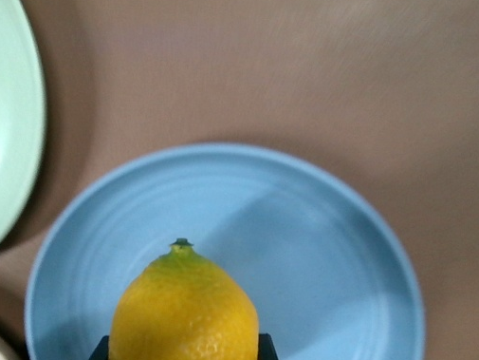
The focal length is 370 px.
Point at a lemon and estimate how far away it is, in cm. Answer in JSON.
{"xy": [184, 332], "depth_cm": 11.9}
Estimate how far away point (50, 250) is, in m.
0.181
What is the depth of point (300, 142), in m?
0.183
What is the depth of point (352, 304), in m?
0.185
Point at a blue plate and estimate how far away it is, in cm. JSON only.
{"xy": [321, 265], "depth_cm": 18.4}
